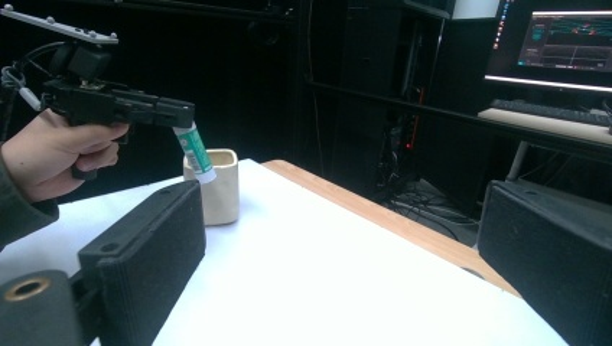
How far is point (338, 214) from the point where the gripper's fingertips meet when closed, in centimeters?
48.8

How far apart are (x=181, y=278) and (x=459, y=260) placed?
1.752ft

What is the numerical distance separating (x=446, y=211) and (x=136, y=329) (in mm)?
2214

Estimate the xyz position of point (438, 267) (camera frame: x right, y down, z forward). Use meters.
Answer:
(0.197, 0.141, 0.466)

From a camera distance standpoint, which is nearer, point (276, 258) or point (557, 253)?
point (557, 253)

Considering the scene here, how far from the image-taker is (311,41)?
4.915 feet

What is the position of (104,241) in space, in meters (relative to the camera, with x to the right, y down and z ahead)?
(-0.041, 0.014, 0.064)

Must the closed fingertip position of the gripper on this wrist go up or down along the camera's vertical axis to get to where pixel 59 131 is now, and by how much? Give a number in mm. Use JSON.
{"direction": "up", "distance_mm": 48}

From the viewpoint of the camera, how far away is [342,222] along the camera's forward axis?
1.852 ft

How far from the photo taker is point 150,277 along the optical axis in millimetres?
68

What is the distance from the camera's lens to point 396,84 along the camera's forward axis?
6.475 ft

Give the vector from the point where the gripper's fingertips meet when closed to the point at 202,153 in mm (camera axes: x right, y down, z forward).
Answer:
(-142, -31, 294)

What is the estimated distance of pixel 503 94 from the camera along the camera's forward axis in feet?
5.588

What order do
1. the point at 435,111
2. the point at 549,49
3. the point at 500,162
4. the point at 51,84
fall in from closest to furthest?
the point at 51,84, the point at 435,111, the point at 549,49, the point at 500,162

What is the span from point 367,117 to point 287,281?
4.865ft

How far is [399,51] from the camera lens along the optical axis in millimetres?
1884

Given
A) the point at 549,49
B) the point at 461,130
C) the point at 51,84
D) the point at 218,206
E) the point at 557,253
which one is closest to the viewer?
the point at 557,253

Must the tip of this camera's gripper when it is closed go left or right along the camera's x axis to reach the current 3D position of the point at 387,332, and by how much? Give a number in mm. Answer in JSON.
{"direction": "right", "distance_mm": 84}

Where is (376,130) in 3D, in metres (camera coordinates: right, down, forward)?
(0.395, -0.238, 1.768)

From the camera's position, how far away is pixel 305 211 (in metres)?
0.592

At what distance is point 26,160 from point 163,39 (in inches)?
38.80

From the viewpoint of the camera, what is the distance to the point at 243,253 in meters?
0.466

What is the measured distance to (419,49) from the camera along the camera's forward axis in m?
2.003

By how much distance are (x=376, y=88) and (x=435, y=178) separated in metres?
0.856

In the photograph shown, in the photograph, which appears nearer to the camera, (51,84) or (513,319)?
(51,84)

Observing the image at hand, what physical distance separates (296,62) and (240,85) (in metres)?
0.276

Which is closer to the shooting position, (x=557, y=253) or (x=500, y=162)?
(x=557, y=253)
